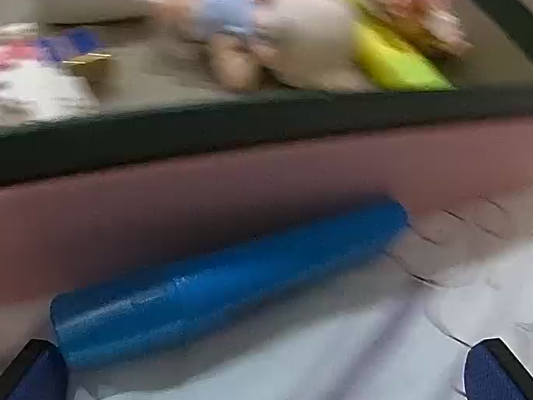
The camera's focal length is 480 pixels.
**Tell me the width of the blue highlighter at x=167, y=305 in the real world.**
16 mm

